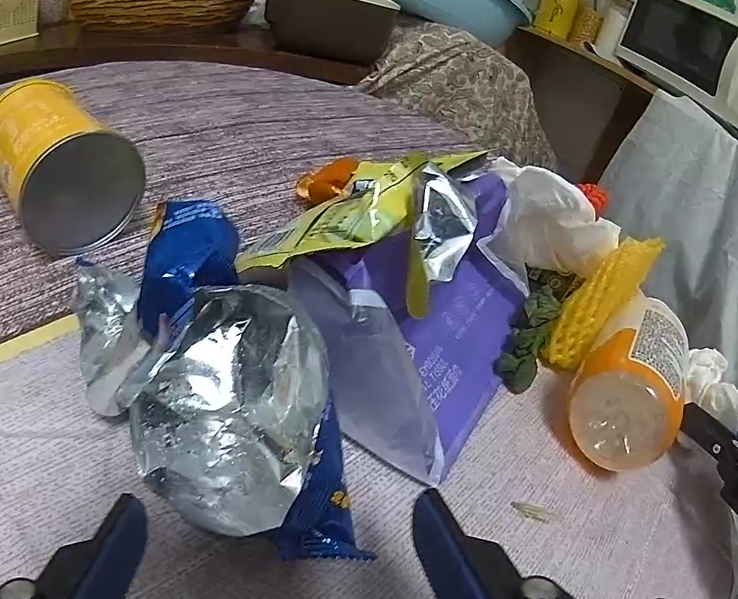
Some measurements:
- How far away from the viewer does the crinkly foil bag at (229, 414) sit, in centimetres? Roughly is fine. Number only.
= 12
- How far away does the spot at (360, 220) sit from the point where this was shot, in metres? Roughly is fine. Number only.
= 0.15
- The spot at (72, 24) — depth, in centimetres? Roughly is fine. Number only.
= 75
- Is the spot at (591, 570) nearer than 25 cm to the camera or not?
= Yes.
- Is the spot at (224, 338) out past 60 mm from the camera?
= Yes.
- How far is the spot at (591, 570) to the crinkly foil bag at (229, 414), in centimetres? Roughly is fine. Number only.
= 16
